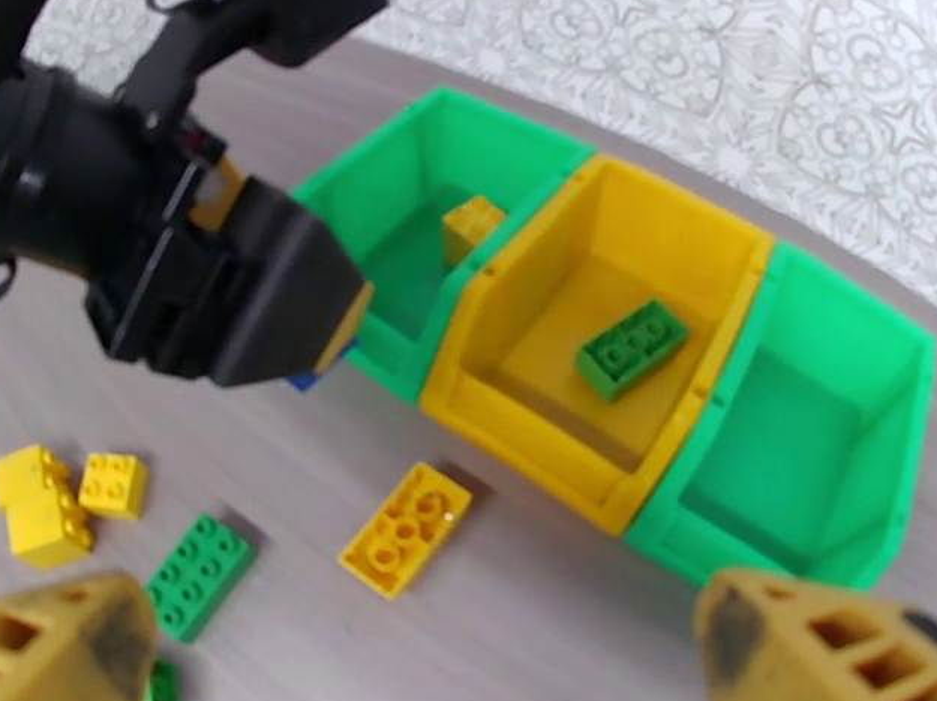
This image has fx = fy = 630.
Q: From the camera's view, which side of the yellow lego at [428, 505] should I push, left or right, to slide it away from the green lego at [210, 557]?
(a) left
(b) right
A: (a)
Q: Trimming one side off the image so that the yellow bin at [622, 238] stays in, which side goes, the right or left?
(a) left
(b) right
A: (a)
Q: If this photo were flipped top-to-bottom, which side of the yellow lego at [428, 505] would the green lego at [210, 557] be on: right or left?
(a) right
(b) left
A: (b)
